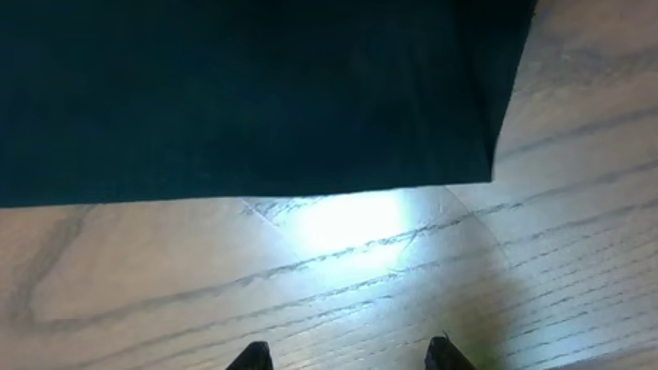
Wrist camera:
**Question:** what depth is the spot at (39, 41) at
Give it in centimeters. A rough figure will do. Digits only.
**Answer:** 15

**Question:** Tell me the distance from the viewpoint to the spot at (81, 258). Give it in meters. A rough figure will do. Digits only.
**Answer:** 0.19

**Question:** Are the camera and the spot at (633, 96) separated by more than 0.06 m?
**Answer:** yes

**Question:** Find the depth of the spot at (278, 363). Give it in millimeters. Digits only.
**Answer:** 212

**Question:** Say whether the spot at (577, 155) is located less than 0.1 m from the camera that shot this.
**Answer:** no

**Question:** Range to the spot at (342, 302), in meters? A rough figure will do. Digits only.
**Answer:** 0.19

